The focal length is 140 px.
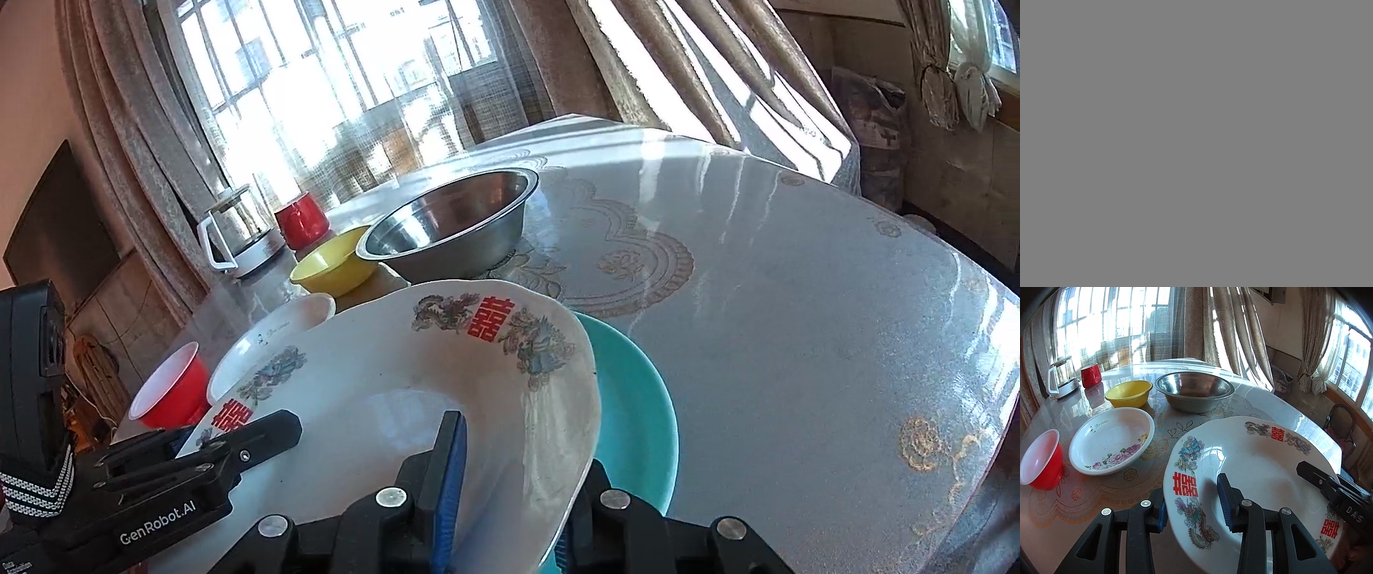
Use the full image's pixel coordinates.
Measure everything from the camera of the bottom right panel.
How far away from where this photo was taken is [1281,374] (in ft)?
4.935

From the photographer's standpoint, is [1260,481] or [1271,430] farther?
[1271,430]

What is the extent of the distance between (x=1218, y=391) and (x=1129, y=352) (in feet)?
2.812

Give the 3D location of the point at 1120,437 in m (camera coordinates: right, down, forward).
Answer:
(-0.124, -0.005, 0.202)

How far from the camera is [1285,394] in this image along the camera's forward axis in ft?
5.399

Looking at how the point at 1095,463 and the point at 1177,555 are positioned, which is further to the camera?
the point at 1095,463

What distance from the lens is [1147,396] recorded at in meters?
0.273

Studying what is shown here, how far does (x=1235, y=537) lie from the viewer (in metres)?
0.087

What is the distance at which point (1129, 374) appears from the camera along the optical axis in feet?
1.553

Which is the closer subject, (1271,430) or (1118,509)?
(1118,509)

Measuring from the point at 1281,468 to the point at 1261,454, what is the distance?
3.3 cm

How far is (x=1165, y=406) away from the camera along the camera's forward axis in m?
0.293

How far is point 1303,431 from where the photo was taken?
280 millimetres

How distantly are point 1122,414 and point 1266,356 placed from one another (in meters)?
1.408

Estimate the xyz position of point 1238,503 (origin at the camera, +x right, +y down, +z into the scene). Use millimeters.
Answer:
(27, 38, 75)

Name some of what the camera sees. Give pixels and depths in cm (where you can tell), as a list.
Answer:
- glass kettle (1063, 377)
- chair (1340, 428)
- large white plate (1252, 463): 14.9 cm
- white floral bowl (1112, 441): 19.5 cm
- red mug (1091, 375): 35.0 cm

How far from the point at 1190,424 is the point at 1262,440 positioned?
133 millimetres

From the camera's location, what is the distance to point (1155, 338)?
783mm
